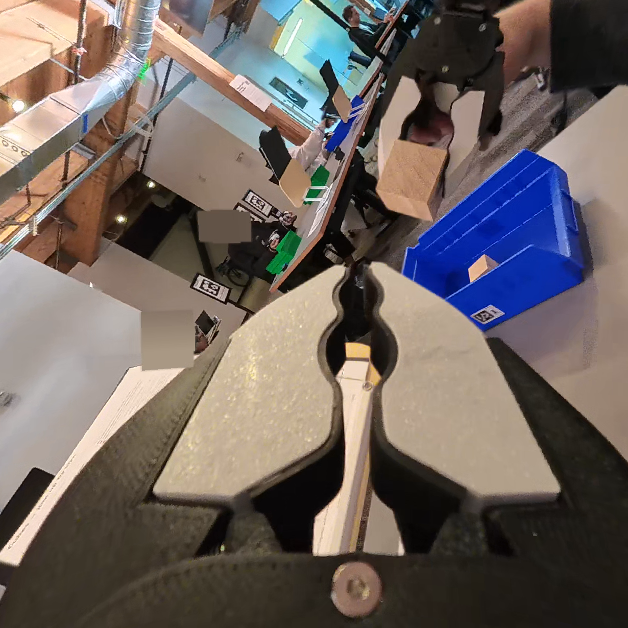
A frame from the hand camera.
<question>Which one is more distant from the lens: pixel 93,315 or pixel 529,486?</question>
<answer>pixel 93,315</answer>
<question>Compute the depth of pixel 621,409 in camera coordinates.</question>
<answer>0.37 metres</answer>
<question>distance from camera to pixel 311,249?</question>
<answer>2.76 metres</answer>
